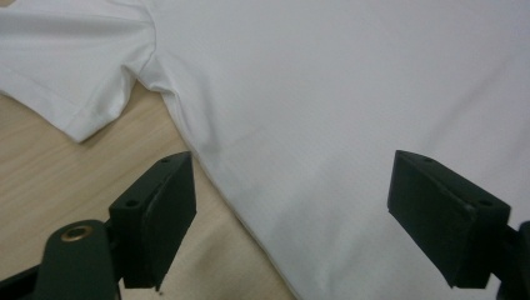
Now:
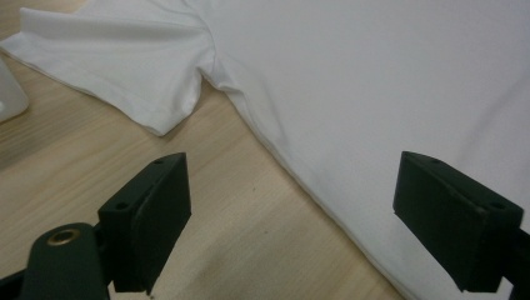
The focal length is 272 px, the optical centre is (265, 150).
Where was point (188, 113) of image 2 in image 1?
[114, 116]
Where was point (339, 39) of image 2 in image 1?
[294, 33]
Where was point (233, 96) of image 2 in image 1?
[166, 97]
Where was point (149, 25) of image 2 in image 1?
[88, 19]
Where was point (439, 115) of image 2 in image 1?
[391, 117]
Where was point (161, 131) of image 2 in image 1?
[78, 138]
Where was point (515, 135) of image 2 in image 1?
[472, 139]
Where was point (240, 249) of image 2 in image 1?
hidden
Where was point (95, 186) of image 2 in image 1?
out of view
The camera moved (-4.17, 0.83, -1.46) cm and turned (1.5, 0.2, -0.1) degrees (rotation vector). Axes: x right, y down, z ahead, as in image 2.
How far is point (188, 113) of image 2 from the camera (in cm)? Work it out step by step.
Same point in image 1: (114, 116)
Lens distortion: small
With the camera's turn undone = (114, 116) rotated by (-1.5, -0.2, 0.1) degrees = (113, 123)
Shift in x = 113 - 188 = -75 px
Pixels from centre = 113 - 265 = -152 px
Depth = (focal length * move right - pixels from centre * move ahead) / shift = (272 * (-4.17) - (-152) * (-1.46)) / (-75) = (-1134.24 - 221.92) / (-75) = -1356.16 / (-75) = 18.1 cm
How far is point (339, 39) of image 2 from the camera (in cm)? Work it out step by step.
Same point in image 1: (294, 33)
Lens distortion: small
With the camera's turn undone = (294, 33) rotated by (-1.5, -0.2, 0.1) degrees = (293, 41)
Shift in x = 293 - 339 = -46 px
Pixels from centre = 293 - 265 = 28 px
Depth = (focal length * move right - pixels from centre * move ahead) / shift = (272 * (-4.17) - 28 * (-1.46)) / (-46) = (-1134.24 - (-40.88)) / (-46) = -1093.36 / (-46) = 23.8 cm
